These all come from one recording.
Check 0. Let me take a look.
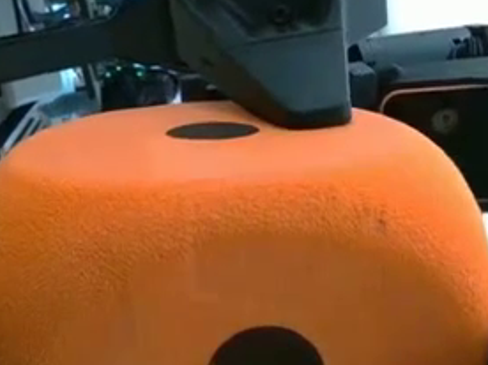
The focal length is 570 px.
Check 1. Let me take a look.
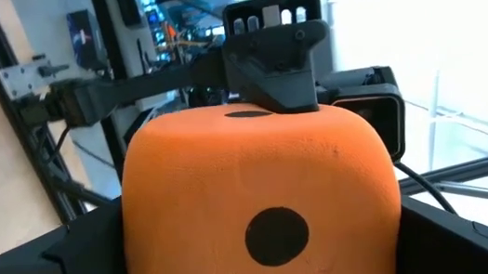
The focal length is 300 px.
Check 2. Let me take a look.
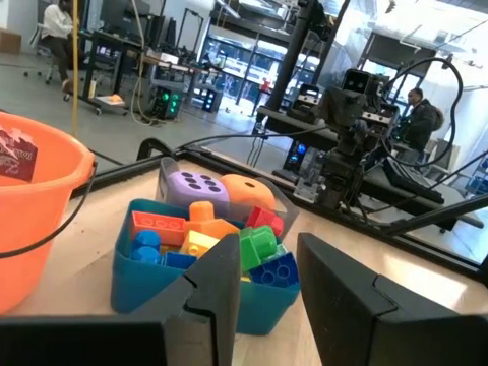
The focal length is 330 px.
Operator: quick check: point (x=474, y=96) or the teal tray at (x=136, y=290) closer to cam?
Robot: teal tray at (x=136, y=290)
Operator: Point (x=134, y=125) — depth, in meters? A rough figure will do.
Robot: 4.16
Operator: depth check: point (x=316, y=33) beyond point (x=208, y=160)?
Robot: Yes
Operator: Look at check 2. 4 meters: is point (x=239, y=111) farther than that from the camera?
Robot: Yes
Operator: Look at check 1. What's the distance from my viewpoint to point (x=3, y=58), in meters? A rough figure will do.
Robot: 0.50
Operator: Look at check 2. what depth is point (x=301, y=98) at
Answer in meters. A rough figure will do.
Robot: 1.15
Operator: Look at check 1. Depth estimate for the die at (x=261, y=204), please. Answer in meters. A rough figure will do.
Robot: 0.08
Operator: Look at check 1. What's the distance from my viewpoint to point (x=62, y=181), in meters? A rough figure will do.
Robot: 0.57
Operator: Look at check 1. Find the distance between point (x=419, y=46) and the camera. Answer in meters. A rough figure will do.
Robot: 2.80
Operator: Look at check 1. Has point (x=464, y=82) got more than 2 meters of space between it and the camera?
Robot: Yes
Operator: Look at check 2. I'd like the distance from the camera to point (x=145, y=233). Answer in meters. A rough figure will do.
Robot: 0.35
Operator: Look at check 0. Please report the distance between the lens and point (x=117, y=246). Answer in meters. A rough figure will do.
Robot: 0.07
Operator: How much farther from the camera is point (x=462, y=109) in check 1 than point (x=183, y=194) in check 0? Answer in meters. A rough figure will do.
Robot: 2.43
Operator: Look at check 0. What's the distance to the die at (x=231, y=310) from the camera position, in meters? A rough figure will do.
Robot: 0.07
